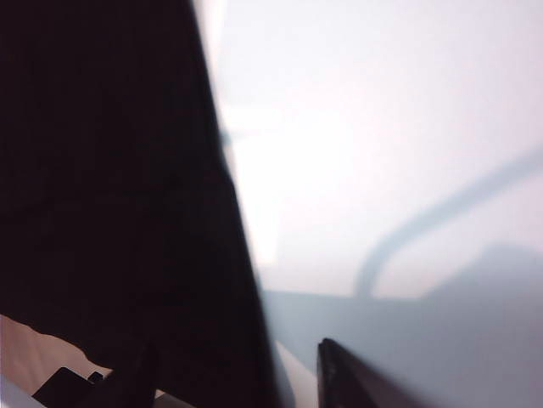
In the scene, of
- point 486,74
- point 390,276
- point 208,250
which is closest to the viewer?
point 486,74

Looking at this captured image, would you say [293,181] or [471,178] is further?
[293,181]

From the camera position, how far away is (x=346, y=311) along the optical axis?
10.4 centimetres

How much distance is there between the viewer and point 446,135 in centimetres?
7.8

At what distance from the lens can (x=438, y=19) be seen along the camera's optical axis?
7.4 centimetres

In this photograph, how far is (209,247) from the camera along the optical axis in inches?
5.01

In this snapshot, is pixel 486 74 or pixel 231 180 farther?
pixel 231 180

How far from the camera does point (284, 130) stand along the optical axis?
100 millimetres

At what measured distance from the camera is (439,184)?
81 millimetres

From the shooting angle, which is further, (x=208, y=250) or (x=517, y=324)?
(x=208, y=250)

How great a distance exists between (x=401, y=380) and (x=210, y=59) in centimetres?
10.0

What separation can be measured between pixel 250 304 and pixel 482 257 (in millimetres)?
71

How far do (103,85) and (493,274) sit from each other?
5.22 inches

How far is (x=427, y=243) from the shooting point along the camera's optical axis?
0.282 feet

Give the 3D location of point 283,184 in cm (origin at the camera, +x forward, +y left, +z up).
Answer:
(10.5, -0.2, 0.5)

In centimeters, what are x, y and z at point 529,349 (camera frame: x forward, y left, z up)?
(7.9, -5.2, -3.0)

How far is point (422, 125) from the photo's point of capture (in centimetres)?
8.0

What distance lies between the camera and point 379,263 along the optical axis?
94mm

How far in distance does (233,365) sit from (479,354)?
0.264ft

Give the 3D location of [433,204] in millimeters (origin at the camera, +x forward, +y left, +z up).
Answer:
(83, -34, 0)

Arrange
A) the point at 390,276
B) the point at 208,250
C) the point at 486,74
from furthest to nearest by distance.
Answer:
the point at 208,250 > the point at 390,276 > the point at 486,74

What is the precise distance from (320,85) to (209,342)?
0.10 meters
